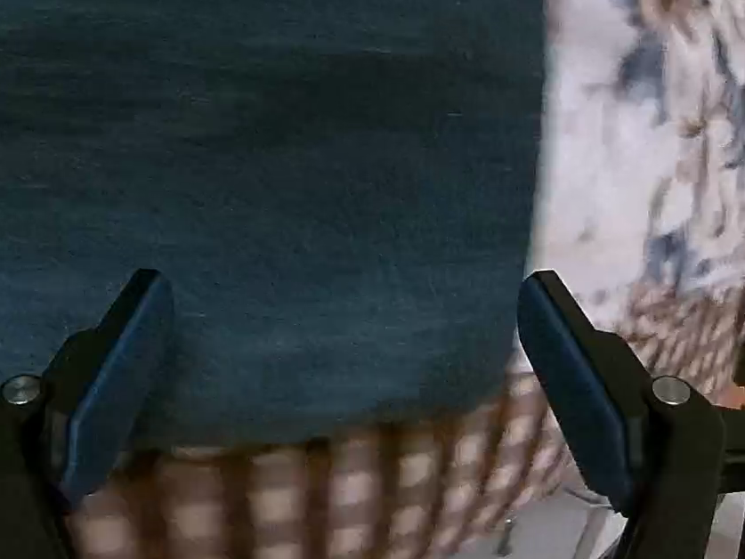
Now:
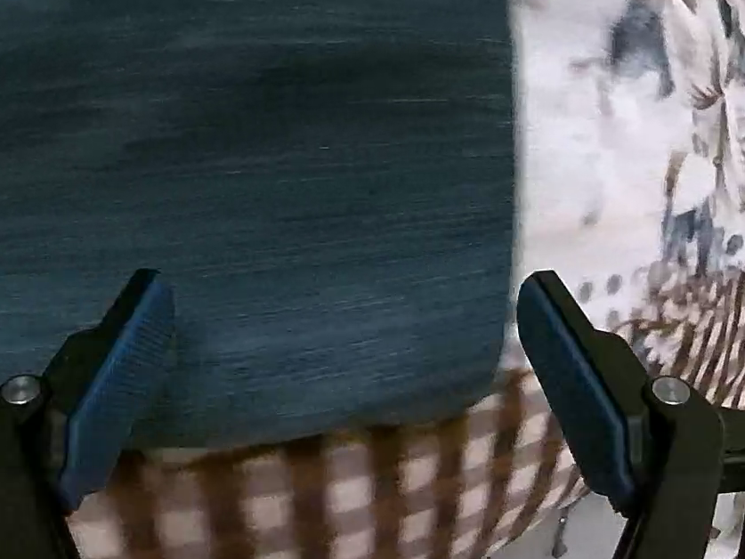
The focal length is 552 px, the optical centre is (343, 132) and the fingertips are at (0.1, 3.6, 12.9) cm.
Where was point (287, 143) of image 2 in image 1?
[320, 147]
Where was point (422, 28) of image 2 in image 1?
[475, 45]
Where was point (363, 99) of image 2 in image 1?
[402, 109]
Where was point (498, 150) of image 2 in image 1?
[520, 167]
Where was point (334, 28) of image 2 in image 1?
[389, 37]
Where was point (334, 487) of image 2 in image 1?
[338, 481]
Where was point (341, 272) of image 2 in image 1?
[358, 277]
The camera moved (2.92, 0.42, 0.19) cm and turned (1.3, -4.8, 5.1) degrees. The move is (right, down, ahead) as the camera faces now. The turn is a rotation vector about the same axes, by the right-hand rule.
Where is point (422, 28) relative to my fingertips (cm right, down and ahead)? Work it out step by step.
Match in image 1: (475, 45)
Lens distortion: small
Corrected for the turn = (475, 45) rotated by (-1.3, 4.8, -5.1) degrees = (516, 42)
Parallax in x = 516 − 422 = 94 px
Pixels from centre = 516 − 343 = 173 px
Depth = (focal length × move right − pixels from centre × move ahead) ÷ parallax = (552 × 2.92 − 173 × 0.19) ÷ 94 = (1611.84 − 32.87) ÷ 94 = 1578.97 ÷ 94 = 16.8 cm
Right of the camera = (x − centre x) × depth ÷ focal length = (422 − 343) × 16.8 ÷ 552 = 2.4 cm
Down from the camera = (y − centre y) × depth ÷ focal length = (28 − 132) × 16.8 ÷ 552 = -3.2 cm
From the fingertips = (right, down, depth) − fingertips = (2.4, -3.2, 16.8) − (0.1, 3.6, 12.9) = (2.3, -6.8, 3.9) cm
Is that point where the fingertips would close? no
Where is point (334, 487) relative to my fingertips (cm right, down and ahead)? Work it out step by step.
Match in image 1: (338, 481)
Lens distortion: too large to triangulate
Depth by eye ≈ 17.5 cm
Right of the camera ≈ -0.3 cm
Down from the camera ≈ 13.3 cm
From the fingertips = (right, down, depth) − fingertips = (-0.3, 13.3, 17.5) − (0.1, 3.6, 12.9) = (-0.4, 9.7, 4.6) cm
Is that point where the fingertips would close? no
